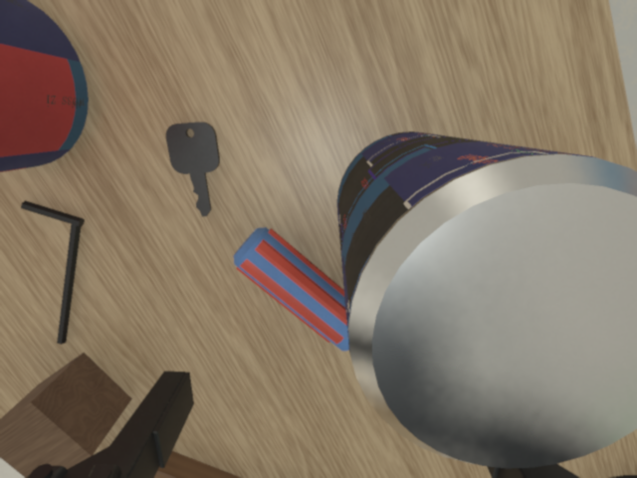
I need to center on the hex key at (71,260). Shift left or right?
Left

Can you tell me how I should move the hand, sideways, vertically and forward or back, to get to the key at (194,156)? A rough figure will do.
Left 0.06 metres; up 0.07 metres; forward 0.07 metres

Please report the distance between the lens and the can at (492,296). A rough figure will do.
0.06 metres

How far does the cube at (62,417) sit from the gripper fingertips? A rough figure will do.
0.15 metres

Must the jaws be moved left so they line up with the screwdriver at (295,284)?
Yes

